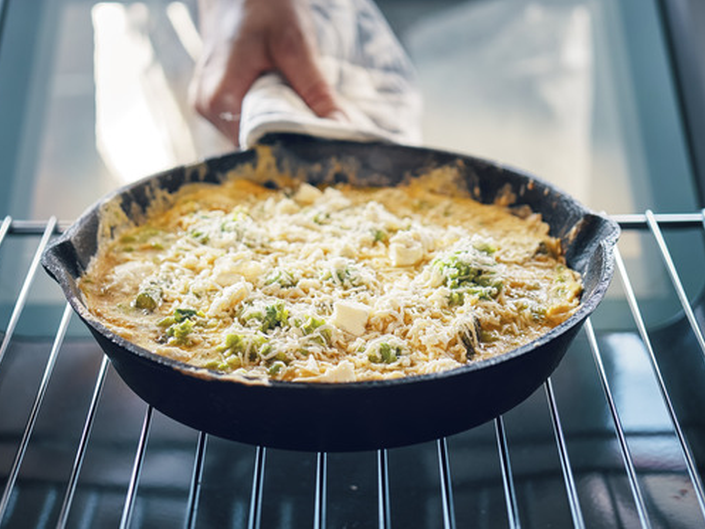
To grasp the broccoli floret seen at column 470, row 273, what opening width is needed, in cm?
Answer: 2.8 cm
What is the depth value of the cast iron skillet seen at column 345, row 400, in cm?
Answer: 69.5 cm
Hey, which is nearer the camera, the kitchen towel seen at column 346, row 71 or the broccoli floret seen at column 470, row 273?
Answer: The broccoli floret
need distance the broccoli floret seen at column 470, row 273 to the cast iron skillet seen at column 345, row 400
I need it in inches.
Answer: 6.0 in
